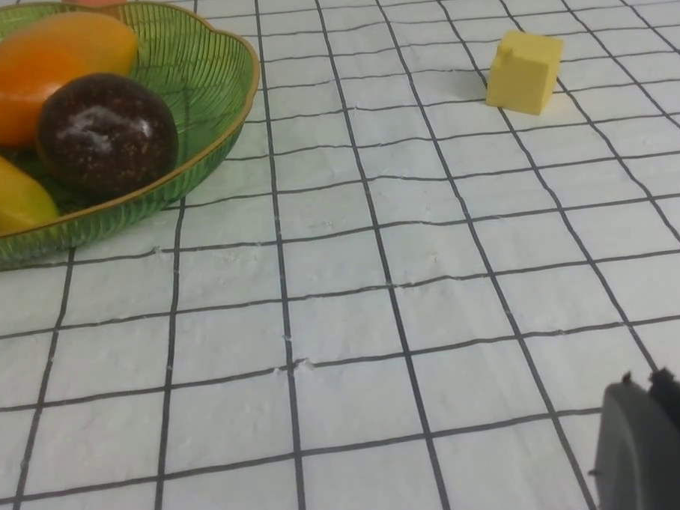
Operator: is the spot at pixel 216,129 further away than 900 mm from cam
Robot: no
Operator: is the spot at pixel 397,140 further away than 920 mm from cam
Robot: no
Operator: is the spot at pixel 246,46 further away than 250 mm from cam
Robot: yes
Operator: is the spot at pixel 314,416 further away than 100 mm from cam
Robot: yes
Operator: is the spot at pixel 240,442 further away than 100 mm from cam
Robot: yes
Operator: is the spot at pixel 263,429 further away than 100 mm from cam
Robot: yes
